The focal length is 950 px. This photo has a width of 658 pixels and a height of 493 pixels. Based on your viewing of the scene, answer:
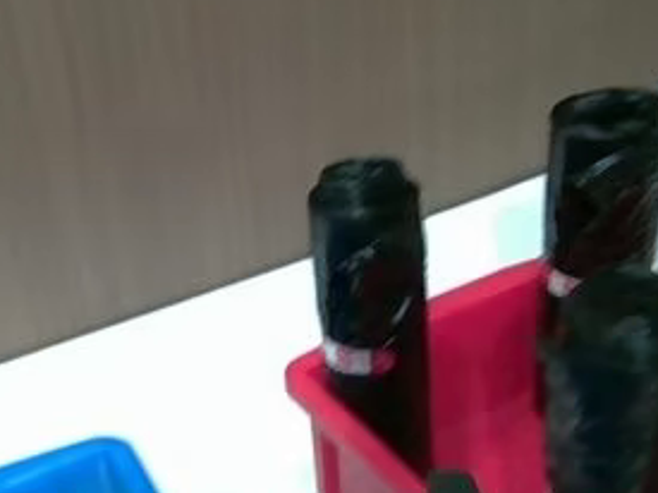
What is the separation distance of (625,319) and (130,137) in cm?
33.5

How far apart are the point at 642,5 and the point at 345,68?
24.4 centimetres

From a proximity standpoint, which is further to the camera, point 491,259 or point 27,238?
point 491,259

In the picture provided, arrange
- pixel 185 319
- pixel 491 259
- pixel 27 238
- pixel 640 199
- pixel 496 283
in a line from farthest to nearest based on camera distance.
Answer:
1. pixel 491 259
2. pixel 185 319
3. pixel 27 238
4. pixel 496 283
5. pixel 640 199

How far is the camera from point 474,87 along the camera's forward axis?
2.100 ft

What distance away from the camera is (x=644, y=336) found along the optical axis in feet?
0.82

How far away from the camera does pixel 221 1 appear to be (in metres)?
0.52

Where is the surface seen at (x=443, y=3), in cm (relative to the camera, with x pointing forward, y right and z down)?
(59.9, 7.0, -15.2)

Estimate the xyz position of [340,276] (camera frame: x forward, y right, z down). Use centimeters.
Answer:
(34.1, 0.3, 1.0)

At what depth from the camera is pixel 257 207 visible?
587mm

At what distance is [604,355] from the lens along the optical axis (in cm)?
25.2

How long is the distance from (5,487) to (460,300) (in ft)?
0.70

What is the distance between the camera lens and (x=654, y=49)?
0.71 m

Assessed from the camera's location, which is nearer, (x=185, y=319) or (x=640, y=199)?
(x=640, y=199)

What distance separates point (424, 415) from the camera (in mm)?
389

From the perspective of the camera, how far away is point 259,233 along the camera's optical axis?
23.45 inches

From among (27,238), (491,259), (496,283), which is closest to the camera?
(496,283)

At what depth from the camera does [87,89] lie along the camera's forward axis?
0.50 metres

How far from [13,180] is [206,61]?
5.03 inches

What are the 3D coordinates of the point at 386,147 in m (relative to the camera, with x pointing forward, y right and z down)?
(0.622, 0.036, -0.065)

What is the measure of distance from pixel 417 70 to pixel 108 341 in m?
0.26

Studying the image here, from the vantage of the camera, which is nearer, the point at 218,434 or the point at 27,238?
the point at 218,434

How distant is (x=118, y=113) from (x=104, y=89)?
17 millimetres
